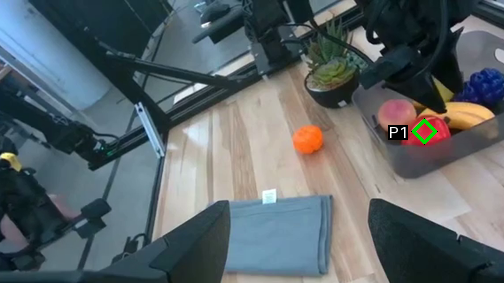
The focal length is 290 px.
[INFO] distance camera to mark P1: 365 millimetres
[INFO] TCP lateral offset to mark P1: Right: 182 millimetres
